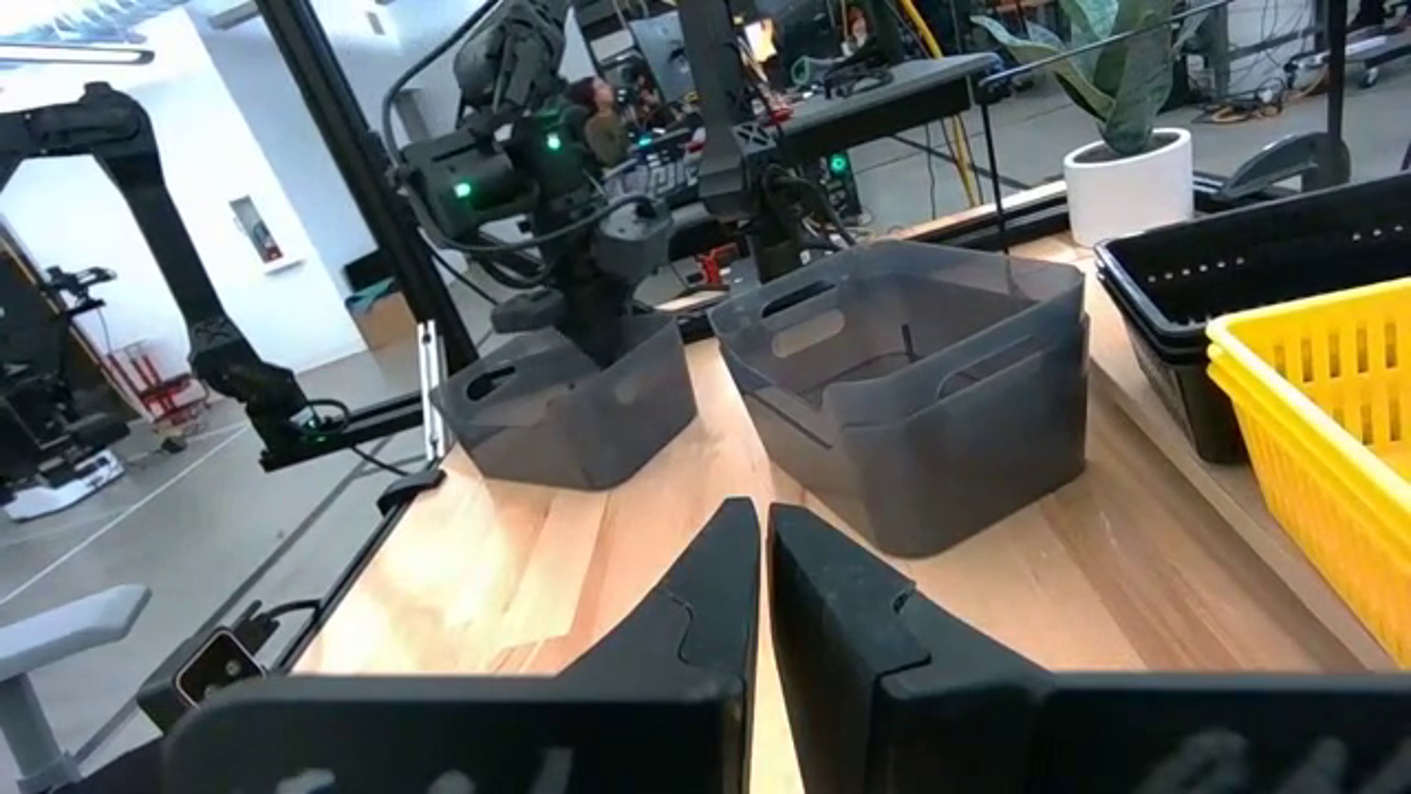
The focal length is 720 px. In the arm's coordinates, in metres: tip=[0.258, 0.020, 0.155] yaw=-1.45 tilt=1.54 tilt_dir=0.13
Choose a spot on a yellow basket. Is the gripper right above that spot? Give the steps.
Yellow basket: at (1310, 356)
Spot straight below the gripper: below the picture
Gap right in the picture ≈ 0.173 m
Gap up in the picture ≈ 0.124 m
Picture right, in the arm's axes = (cos(yaw), sin(yaw)) = (cos(-1.45), sin(-1.45)) = (0.121, -0.993)
Picture up, in the arm's axes = (-sin(yaw), cos(yaw)) = (0.993, 0.121)
Move = gap right × picture right + gap up × picture up = 0.173 × (0.121, -0.993) + 0.124 × (0.993, 0.121) = (0.144, -0.157) m
Goal = tip + move = (0.258, 0.020) + (0.144, -0.157) = (0.402, -0.137) m
Distance to move = √(0.144² + (-0.157)²) = 0.213 m
Lined up (within 0.02 m)? 0.213 ≥ 0.02, so no
